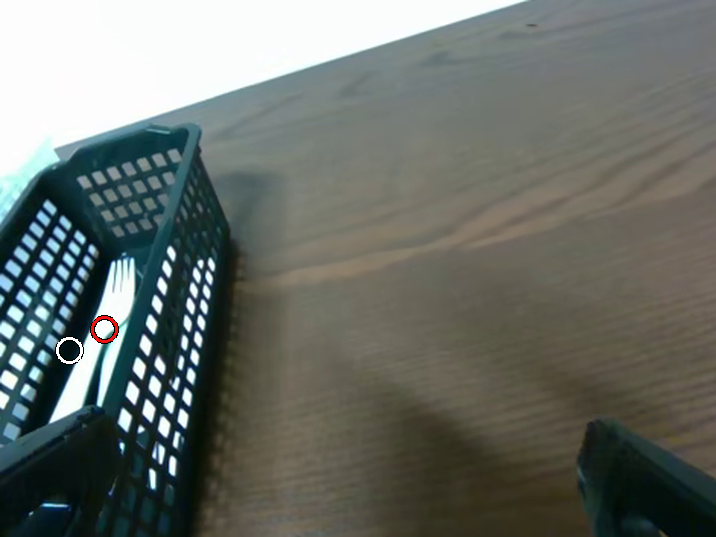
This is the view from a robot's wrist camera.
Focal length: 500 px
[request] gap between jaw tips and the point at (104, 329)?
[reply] I'd put it at 27.7 centimeters.
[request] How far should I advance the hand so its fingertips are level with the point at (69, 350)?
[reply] Around 19.8 centimeters forward.
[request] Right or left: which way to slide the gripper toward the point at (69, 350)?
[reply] From what I can see, left.
